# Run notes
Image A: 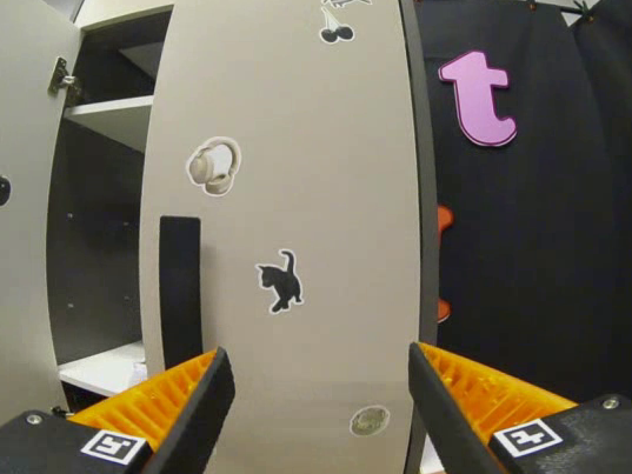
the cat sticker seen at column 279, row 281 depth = 36.4 centimeters
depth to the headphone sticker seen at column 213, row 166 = 37.0 centimeters
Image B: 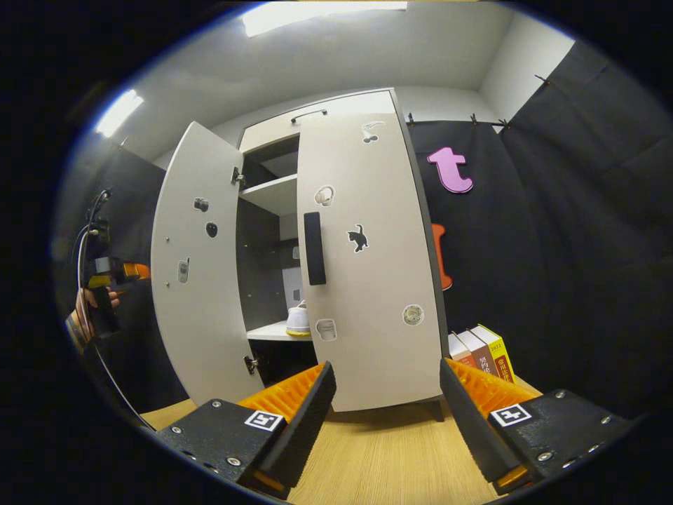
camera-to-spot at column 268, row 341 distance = 62.5 centimeters
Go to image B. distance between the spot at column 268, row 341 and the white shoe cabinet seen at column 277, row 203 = 52.1 centimeters
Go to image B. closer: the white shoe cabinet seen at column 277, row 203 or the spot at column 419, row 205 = The spot at column 419, row 205
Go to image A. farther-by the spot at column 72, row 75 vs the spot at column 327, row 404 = 9.2 centimeters
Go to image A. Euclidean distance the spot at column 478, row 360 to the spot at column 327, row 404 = 58.7 centimeters
